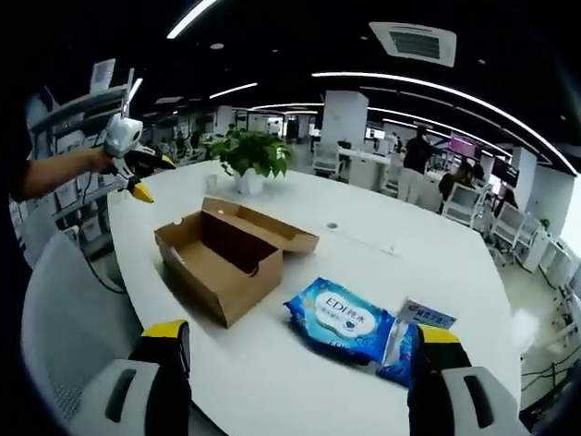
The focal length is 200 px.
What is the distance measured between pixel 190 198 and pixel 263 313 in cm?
73.0

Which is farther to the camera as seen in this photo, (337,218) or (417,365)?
(337,218)

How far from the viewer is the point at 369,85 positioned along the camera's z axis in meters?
4.073

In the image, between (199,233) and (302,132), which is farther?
(302,132)

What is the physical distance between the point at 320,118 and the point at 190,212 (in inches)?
220.50

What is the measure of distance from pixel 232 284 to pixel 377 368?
0.866 feet

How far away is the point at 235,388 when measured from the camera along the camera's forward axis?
187mm

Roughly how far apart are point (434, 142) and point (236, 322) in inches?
264.53

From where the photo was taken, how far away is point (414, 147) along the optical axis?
7.246 feet

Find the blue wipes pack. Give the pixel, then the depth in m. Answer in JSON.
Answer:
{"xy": [344, 317], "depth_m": 0.277}

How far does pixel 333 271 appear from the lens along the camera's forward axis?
439mm

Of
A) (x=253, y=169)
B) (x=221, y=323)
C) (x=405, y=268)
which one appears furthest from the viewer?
(x=253, y=169)

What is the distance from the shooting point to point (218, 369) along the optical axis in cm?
21.1

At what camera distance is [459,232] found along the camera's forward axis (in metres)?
0.682

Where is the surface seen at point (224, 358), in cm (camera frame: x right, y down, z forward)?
(-10.5, 21.3, 23.1)

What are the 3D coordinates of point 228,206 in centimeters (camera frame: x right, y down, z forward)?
(-19.4, -3.8, 59.3)

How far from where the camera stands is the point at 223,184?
1.055 metres

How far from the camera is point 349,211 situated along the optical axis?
0.769 m
